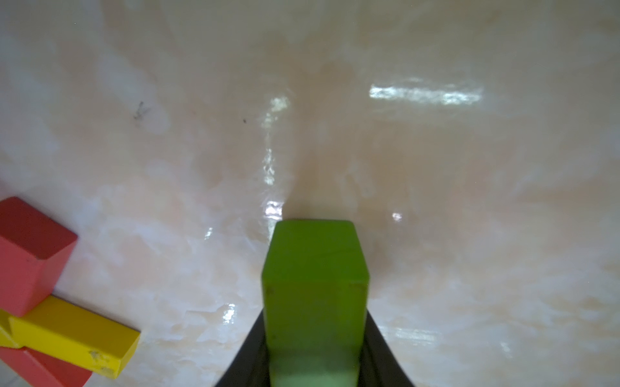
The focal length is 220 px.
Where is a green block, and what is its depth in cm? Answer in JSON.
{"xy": [315, 270], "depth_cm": 6.6}
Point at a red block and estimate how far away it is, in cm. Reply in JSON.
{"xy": [63, 371], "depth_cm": 15.4}
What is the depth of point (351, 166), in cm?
7.9
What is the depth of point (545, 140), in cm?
6.9
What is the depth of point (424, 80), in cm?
6.6
